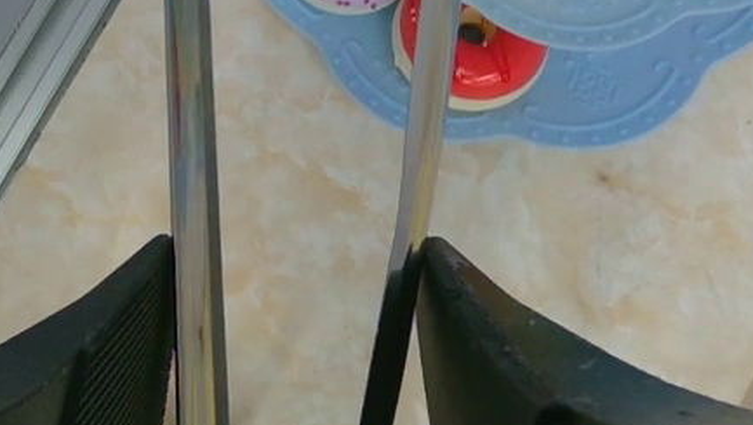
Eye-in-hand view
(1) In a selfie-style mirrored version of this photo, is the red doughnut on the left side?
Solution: Yes
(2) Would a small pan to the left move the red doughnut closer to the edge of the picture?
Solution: Yes
